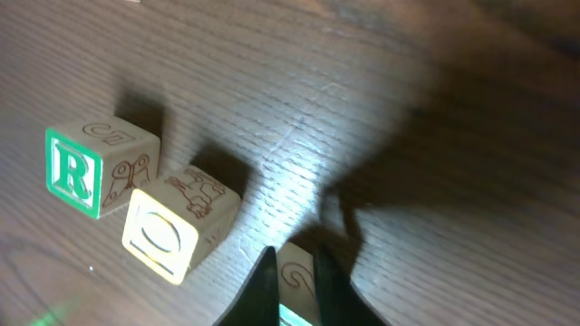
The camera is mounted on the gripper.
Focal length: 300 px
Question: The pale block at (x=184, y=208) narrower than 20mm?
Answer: nope

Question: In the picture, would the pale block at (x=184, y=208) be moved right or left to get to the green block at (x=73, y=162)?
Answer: left

